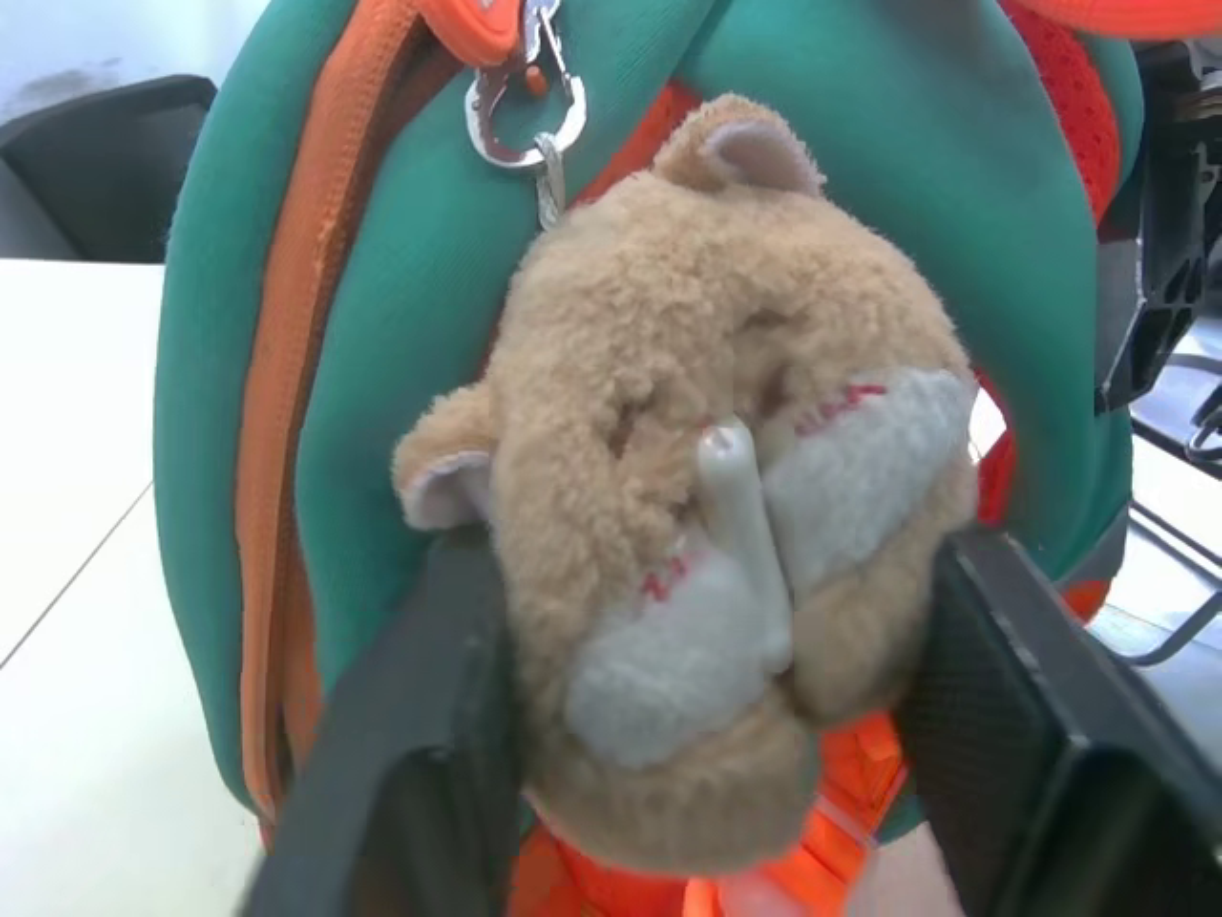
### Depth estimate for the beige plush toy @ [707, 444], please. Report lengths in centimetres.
7.3 centimetres

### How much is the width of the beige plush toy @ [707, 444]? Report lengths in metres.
0.054 metres

